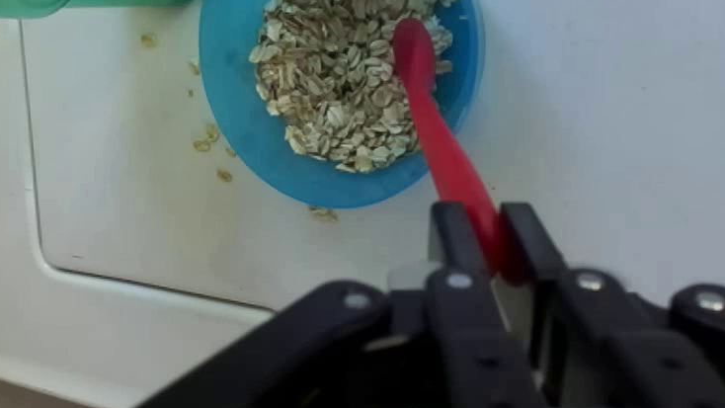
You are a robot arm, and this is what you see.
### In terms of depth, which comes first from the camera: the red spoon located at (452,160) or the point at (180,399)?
The point at (180,399)

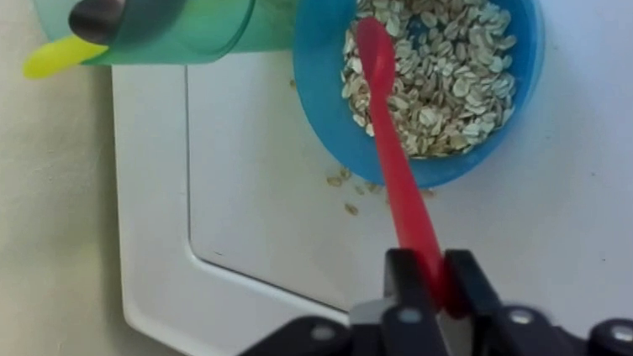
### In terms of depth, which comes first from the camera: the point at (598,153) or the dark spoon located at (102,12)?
The dark spoon located at (102,12)

